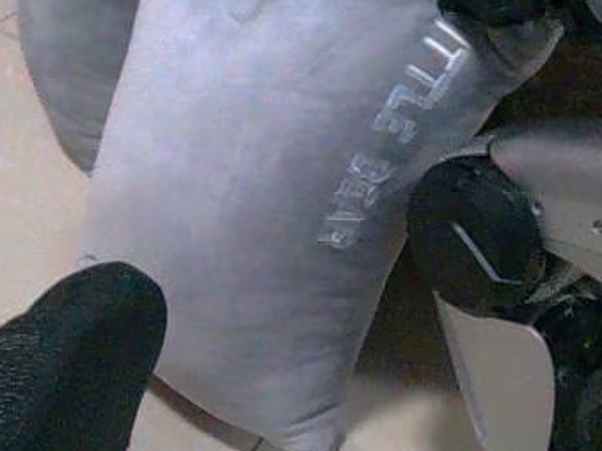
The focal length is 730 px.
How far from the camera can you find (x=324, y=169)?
0.417 meters

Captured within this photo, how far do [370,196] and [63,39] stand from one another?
14.06 inches

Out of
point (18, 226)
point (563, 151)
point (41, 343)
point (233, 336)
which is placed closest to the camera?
point (41, 343)

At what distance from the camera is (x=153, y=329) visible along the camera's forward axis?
0.100 metres

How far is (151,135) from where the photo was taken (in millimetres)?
463

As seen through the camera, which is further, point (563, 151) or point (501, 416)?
point (501, 416)

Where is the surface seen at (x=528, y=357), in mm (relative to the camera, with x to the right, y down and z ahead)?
(121, 71, 381)

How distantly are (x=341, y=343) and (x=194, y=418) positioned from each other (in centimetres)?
17.5

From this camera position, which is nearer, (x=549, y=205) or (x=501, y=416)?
(x=549, y=205)

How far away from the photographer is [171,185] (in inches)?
18.29

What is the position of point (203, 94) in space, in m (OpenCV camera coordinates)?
(-0.057, -0.077, 0.433)

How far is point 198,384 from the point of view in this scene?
22.59 inches

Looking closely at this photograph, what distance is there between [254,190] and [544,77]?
0.195 m

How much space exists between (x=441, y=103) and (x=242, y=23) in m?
0.120

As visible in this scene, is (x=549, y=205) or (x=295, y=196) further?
(x=295, y=196)

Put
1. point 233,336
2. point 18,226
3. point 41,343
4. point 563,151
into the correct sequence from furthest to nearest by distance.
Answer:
point 18,226
point 233,336
point 563,151
point 41,343

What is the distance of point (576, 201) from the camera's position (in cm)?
32.3

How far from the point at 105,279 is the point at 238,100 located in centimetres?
33.8

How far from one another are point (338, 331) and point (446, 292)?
13.7 cm

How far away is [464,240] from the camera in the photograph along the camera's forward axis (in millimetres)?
363

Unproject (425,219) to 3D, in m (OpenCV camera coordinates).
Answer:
(0.066, -0.003, 0.383)

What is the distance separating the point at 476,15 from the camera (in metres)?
0.356

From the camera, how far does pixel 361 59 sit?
1.276ft
